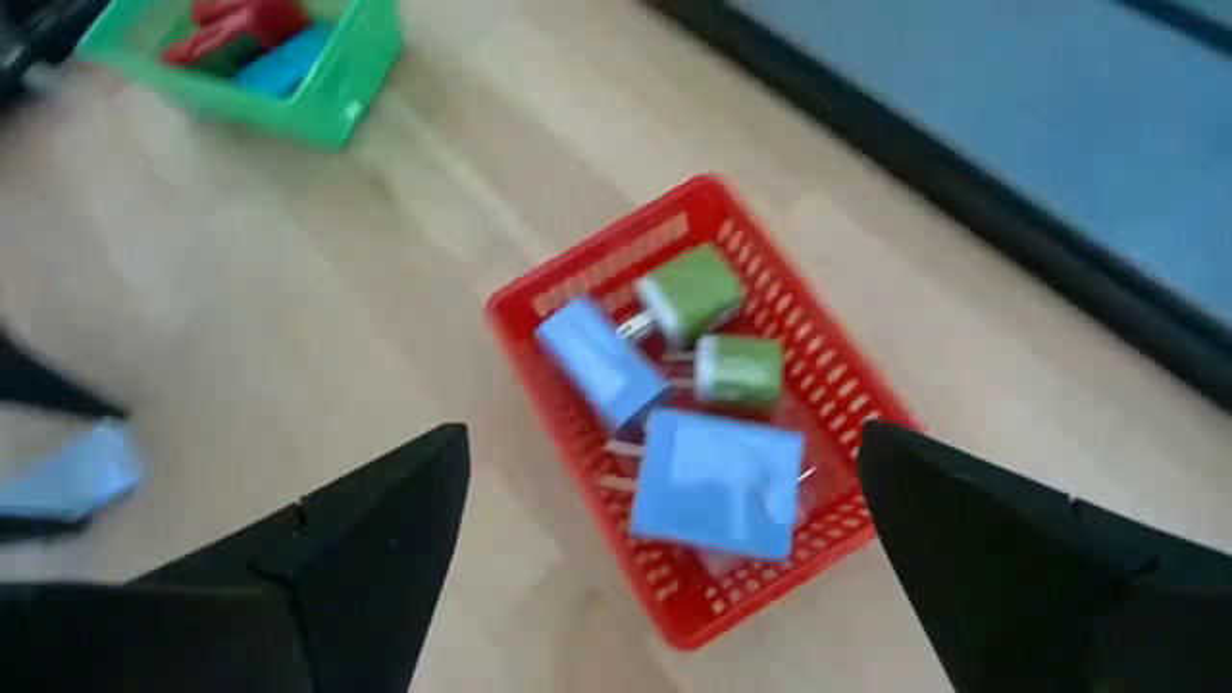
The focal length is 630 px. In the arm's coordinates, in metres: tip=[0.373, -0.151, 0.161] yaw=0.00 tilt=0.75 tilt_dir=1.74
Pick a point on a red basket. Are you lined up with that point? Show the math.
Red basket: at (699, 605)
Spot straight below the gripper: (698, 521)
Gap right in the image ≈ -0.001 m
Gap up in the image ≈ -0.027 m
Image right, in the arm's axes = (cos(yaw), sin(yaw)) = (cos(0.00), sin(0.00)) = (1.000, 0.000)
Image up, in the arm's axes = (-sin(yaw), cos(yaw)) = (0.000, 1.000)
Move = gap right * image right + gap up * image up = -0.001 * (1.000, 0.000) + (-0.027) * (0.000, 1.000) = (-0.001, -0.027) m
Goal = tip + move = (0.373, -0.151) + (-0.001, -0.027) = (0.372, -0.178) m
Distance to move = sqrt((-0.001)^2 + (-0.027)^2) = 0.027 m
Lined up (within 0.02 m)? 0.027 >= 0.02, so no
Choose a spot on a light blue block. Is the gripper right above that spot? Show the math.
Light blue block: at (720, 462)
Spot straight below the gripper: (698, 521)
Gap right in the image ≈ 0.009 m
Gap up in the image ≈ 0.020 m
Image right, in the arm's axes = (cos(yaw), sin(yaw)) = (cos(0.00), sin(0.00)) = (1.000, 0.000)
Image up, in the arm's axes = (-sin(yaw), cos(yaw)) = (0.000, 1.000)
Move = gap right * image right + gap up * image up = 0.009 * (1.000, 0.000) + 0.020 * (0.000, 1.000) = (0.009, 0.020) m
Goal = tip + move = (0.373, -0.151) + (0.009, 0.020) = (0.382, -0.131) m
Distance to move = sqrt(0.009^2 + 0.020^2) = 0.022 m
Lined up (within 0.02 m)? 0.022 >= 0.02, so no
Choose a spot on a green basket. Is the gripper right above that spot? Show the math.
Green basket: at (335, 87)
Spot straight below the gripper: (698, 521)
Gap right in the image ≈ -0.187 m
Gap up in the image ≈ 0.233 m
Image right, in the arm's axes = (cos(yaw), sin(yaw)) = (cos(0.00), sin(0.00)) = (1.000, 0.000)
Image up, in the arm's axes = (-sin(yaw), cos(yaw)) = (0.000, 1.000)
Move = gap right * image right + gap up * image up = -0.187 * (1.000, 0.000) + 0.233 * (0.000, 1.000) = (-0.187, 0.233) m
Goal = tip + move = (0.373, -0.151) + (-0.187, 0.233) = (0.186, 0.082) m
Distance to move = sqrt((-0.187)^2 + 0.233^2) = 0.299 m
Lined up (within 0.02 m)? 0.299 >= 0.02, so no
